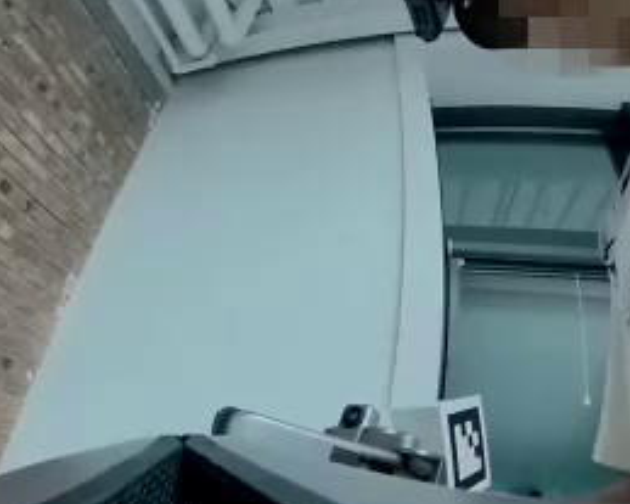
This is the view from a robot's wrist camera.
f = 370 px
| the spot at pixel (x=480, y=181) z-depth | 185 centimetres |
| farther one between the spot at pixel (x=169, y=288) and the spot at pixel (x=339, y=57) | the spot at pixel (x=339, y=57) |
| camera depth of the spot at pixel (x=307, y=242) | 108 centimetres |
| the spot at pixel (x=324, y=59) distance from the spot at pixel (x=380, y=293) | 111 centimetres |
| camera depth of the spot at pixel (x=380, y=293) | 97 centimetres |
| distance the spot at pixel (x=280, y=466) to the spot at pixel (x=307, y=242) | 100 centimetres |
